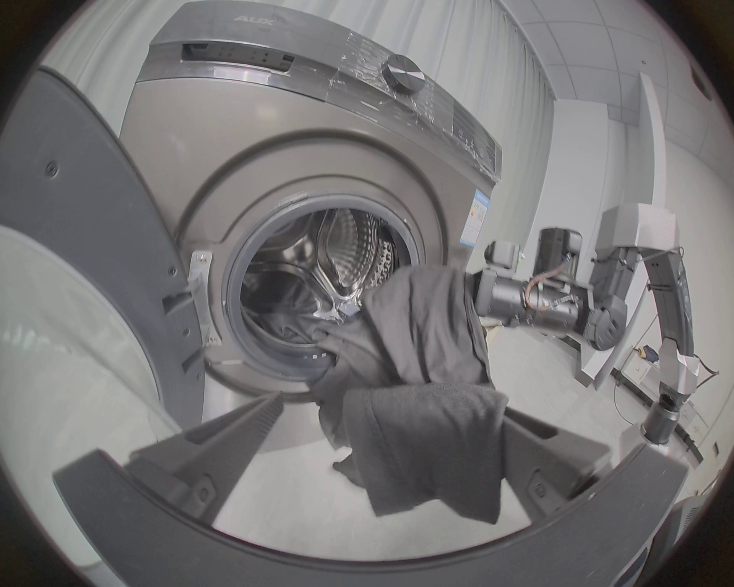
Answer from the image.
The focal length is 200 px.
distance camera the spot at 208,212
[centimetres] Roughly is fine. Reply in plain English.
It's about 17 cm away.
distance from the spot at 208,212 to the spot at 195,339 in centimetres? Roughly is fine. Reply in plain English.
roughly 14 cm
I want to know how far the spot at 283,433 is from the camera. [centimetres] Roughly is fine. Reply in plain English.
Roughly 40 cm from the viewpoint.
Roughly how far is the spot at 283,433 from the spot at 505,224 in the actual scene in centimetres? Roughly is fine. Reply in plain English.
Approximately 201 cm.
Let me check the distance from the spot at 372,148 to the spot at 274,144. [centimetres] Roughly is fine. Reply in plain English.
Roughly 12 cm in a straight line.
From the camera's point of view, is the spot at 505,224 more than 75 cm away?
yes
